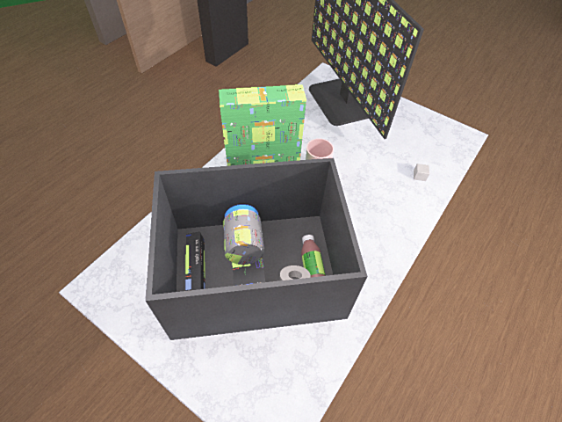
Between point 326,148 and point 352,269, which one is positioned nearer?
point 352,269

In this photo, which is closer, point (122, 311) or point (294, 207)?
point (122, 311)

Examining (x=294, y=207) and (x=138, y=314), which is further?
(x=294, y=207)

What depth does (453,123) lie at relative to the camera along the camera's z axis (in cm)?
129.9

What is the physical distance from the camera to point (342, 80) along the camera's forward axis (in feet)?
4.22

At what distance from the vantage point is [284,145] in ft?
3.27

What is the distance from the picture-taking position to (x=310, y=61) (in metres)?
2.63

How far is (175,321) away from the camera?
0.77 m

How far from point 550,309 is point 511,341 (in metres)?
0.26

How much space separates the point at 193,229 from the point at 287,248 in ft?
0.83

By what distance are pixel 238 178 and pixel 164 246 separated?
8.70 inches

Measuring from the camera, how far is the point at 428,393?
1.44 meters

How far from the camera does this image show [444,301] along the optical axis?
1.65m

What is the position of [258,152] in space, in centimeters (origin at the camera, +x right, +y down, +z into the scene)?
(-5.8, -15.1, 100.6)

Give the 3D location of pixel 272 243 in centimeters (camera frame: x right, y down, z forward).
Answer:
(-2.2, 8.5, 100.4)

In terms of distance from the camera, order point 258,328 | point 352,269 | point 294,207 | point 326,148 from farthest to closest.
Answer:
point 326,148
point 294,207
point 258,328
point 352,269

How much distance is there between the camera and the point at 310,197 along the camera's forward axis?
985 millimetres

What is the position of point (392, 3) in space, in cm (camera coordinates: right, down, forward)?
(26.9, -49.9, 93.6)

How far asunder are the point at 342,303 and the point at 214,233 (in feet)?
1.27

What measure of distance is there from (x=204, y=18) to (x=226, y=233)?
1.93 m

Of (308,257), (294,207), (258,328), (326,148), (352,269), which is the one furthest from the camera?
(326,148)

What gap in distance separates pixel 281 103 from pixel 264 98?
3.9cm

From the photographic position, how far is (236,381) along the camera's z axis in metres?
0.81
